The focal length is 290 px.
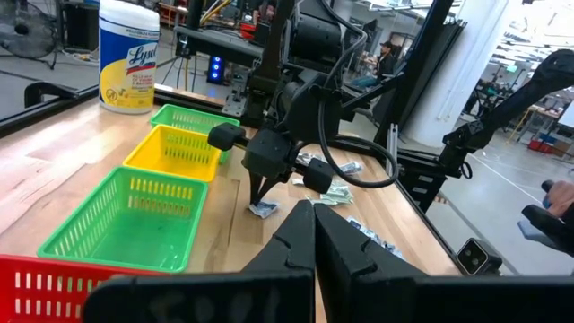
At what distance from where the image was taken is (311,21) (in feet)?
1.227

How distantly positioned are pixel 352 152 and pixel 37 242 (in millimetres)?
733

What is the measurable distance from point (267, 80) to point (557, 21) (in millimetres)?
4802

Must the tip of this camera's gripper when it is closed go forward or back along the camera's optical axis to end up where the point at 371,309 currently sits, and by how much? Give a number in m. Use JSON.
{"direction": "back", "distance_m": 0.057}

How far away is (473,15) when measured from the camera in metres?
3.412

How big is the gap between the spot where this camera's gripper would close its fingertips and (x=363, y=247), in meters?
0.040

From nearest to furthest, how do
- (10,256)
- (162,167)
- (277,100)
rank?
(10,256)
(277,100)
(162,167)

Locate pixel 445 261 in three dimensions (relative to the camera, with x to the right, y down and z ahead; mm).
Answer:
(275, 171, 508)

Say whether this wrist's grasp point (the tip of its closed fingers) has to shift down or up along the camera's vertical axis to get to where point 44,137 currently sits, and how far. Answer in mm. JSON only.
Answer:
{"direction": "up", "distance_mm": 67}

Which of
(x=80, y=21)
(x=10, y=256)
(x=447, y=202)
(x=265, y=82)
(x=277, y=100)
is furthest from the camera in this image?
(x=80, y=21)

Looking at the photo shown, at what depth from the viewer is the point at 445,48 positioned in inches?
140.55

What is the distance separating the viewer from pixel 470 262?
0.477m

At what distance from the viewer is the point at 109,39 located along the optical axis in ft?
1.939

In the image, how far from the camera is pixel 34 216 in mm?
357

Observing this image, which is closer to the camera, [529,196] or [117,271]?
[117,271]

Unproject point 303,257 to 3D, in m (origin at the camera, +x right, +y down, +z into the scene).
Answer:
(0.003, 0.021, 0.065)

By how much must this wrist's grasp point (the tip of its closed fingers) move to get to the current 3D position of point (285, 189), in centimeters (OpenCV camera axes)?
(-1.8, 3.1, 47.3)

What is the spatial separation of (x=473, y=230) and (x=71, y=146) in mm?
2798

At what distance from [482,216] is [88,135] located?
3129mm

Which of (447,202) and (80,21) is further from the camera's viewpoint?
(80,21)

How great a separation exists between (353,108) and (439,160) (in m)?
0.336

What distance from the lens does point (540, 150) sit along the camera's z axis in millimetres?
4460

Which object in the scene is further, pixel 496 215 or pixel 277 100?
pixel 496 215

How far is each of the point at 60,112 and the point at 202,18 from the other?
2.587 feet

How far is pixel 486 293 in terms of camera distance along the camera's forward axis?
36 mm

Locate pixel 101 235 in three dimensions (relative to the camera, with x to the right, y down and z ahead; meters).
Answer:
(-0.231, 0.087, 0.353)

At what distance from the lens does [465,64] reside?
3.536 metres
